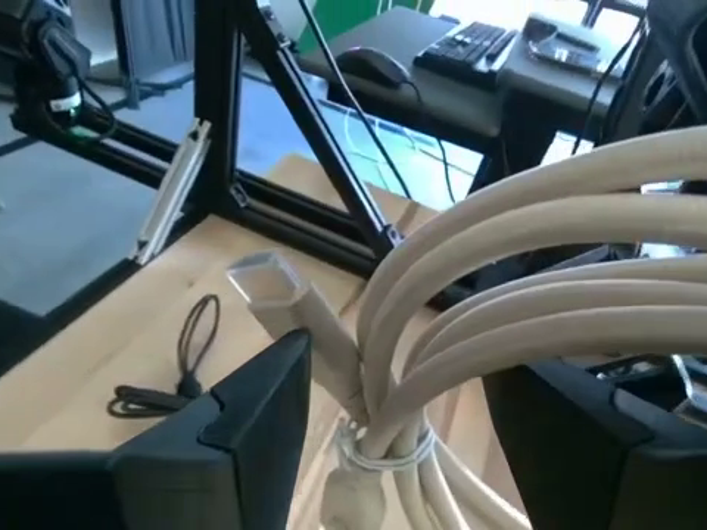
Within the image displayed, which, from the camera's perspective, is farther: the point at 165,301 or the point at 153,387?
the point at 165,301

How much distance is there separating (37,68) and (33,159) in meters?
1.706

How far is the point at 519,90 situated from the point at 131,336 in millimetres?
615

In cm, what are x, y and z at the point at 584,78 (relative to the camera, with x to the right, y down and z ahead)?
(35.5, -28.7, 72.3)

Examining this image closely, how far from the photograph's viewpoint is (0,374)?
34.8cm

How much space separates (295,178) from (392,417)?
1.767 feet

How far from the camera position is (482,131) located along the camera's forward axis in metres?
0.755

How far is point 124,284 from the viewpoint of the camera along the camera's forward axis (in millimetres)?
437

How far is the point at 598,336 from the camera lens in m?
0.071

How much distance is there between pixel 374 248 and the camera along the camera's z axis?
1.583ft

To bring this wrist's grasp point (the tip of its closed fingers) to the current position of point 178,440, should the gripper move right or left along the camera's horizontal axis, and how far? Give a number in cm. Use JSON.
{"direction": "left", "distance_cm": 3.4}

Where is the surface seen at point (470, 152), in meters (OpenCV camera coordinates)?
(0.196, -0.189, 0.794)

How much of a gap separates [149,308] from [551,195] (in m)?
0.408

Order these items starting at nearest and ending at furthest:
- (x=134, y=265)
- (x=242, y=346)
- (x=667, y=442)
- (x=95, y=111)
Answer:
(x=667, y=442) < (x=242, y=346) < (x=134, y=265) < (x=95, y=111)

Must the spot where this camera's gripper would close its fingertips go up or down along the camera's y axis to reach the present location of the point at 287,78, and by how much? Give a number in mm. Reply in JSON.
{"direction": "up", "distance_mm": 182}

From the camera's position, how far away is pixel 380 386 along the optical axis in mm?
107

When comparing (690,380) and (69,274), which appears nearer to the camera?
(690,380)

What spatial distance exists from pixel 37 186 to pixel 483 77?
1738mm

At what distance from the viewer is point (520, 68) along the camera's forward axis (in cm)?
71.5

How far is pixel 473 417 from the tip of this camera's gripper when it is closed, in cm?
32.6

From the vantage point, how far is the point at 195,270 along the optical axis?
468 millimetres

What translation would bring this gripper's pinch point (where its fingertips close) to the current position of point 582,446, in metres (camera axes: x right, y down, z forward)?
(0.021, 0.007, -0.042)

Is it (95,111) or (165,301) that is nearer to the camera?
(165,301)

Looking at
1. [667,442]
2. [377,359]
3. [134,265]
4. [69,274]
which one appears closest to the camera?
[667,442]

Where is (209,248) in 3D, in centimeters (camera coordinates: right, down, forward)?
(-14.9, -1.8, 49.7)

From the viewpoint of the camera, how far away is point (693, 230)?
6.5 cm

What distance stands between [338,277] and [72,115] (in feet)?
1.309
